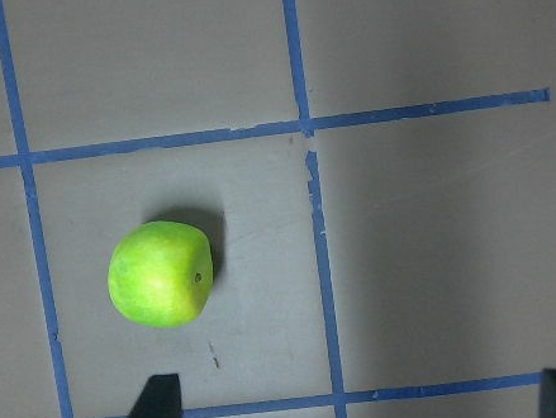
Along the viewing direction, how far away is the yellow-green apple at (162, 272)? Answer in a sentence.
The yellow-green apple at (162, 272) has a depth from the camera of 43.6 centimeters.
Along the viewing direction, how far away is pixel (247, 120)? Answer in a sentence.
Pixel (247, 120) has a depth from the camera of 48.6 centimeters.
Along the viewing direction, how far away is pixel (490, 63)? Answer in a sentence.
Pixel (490, 63) has a depth from the camera of 46.1 centimeters.
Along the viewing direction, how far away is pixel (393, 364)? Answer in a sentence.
Pixel (393, 364) has a depth from the camera of 51.0 centimeters.
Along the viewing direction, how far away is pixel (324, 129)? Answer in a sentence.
Pixel (324, 129) has a depth from the camera of 48.2 centimeters.
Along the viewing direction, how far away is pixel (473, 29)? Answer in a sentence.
Pixel (473, 29) has a depth from the camera of 45.8 centimeters.
